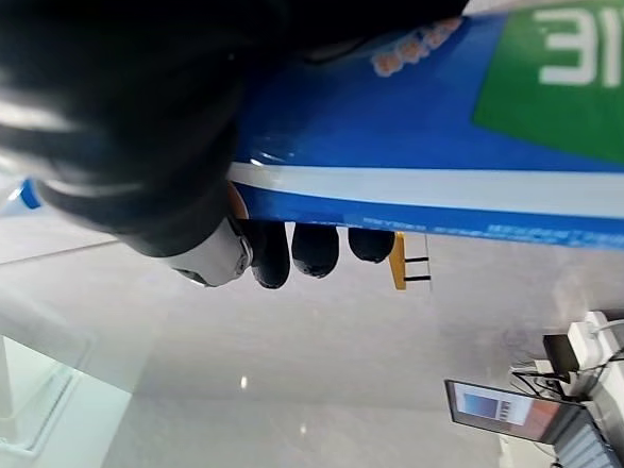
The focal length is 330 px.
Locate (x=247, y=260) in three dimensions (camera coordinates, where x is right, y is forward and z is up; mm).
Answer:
(-26, 132, -10)

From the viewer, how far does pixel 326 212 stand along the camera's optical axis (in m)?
0.10

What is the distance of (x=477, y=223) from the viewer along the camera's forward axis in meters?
0.08

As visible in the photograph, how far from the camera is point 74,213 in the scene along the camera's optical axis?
0.240ft

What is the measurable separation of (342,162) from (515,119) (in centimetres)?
3.6

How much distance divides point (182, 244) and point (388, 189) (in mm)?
59

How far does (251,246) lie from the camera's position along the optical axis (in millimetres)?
131

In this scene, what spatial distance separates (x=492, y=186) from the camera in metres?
0.07

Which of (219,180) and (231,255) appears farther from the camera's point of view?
(231,255)

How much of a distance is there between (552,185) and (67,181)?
0.10m

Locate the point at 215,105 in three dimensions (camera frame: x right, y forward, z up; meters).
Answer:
(-0.020, 0.070, 0.027)

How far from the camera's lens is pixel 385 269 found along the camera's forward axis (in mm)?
784

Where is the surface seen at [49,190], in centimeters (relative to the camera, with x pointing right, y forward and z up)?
(-5.5, 6.8, 0.9)

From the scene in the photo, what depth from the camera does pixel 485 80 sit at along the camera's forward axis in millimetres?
70

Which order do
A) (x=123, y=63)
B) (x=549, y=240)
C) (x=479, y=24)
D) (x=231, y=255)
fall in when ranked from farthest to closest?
(x=231, y=255), (x=549, y=240), (x=479, y=24), (x=123, y=63)

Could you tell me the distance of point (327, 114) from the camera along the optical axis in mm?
83

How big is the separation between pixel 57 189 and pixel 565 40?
10.2cm

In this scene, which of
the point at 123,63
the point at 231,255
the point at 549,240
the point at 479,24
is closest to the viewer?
the point at 123,63

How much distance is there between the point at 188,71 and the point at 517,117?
0.06 m

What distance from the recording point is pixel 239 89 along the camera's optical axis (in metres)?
0.07

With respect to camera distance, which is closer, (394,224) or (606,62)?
(606,62)

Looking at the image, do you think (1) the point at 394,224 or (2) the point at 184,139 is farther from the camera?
(1) the point at 394,224
